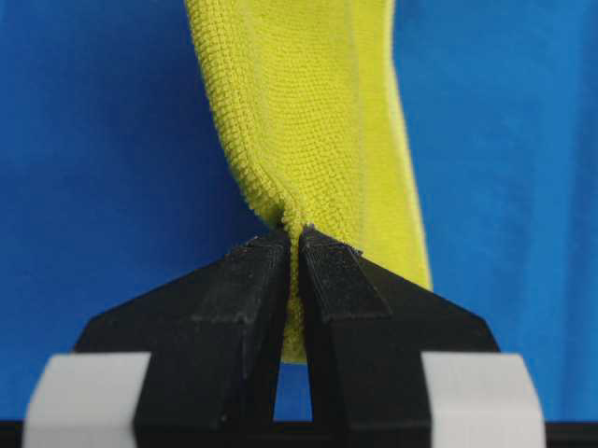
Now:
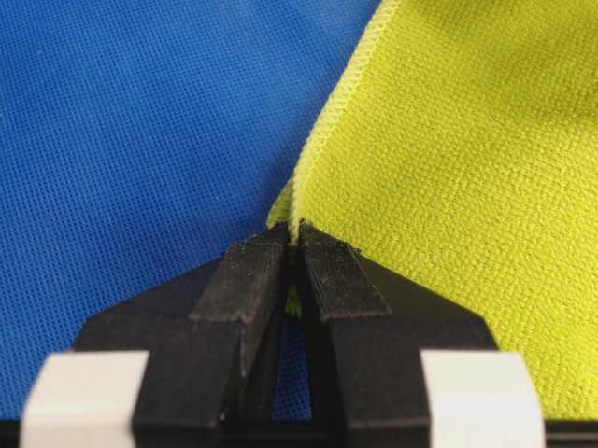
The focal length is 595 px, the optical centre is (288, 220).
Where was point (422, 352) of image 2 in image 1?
on the gripper
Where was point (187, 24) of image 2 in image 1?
out of view
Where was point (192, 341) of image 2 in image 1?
on the gripper
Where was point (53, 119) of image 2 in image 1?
out of view
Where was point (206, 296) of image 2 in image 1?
on the gripper
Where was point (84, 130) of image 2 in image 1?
out of view
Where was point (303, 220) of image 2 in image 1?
moved
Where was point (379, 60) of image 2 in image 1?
out of view
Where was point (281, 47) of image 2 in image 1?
out of view
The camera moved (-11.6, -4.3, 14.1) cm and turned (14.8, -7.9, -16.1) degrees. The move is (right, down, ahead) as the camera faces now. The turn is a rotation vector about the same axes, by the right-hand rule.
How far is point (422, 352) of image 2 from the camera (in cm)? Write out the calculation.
In image 1: it moves with the camera, so can't triangulate
Depth by eye ≈ 8.1 cm
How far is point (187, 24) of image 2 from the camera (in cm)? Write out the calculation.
In image 1: out of view, so can't triangulate
Depth by eye ≈ 18.4 cm
